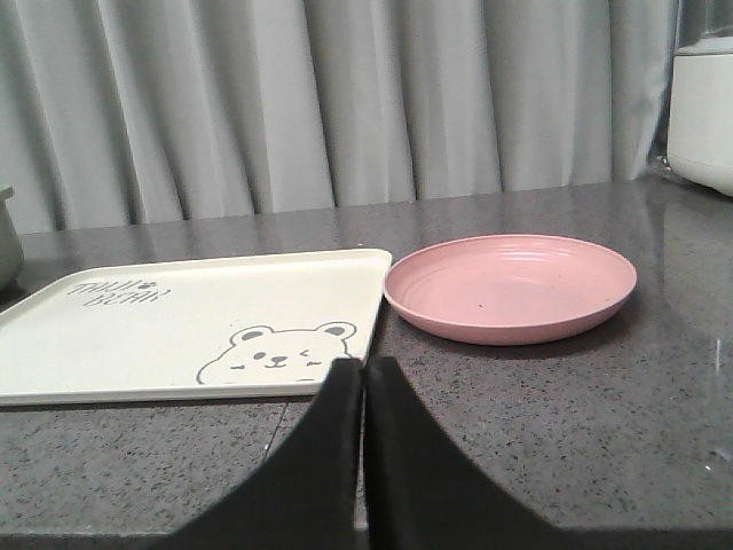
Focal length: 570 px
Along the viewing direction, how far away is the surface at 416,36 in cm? 80.5 cm
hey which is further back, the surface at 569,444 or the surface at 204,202 the surface at 204,202
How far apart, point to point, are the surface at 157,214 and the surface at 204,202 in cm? 7.8 cm
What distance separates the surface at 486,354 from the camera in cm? 39.8 cm
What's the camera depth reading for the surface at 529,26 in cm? 78.7 cm
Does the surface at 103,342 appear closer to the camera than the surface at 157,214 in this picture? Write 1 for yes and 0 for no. 1
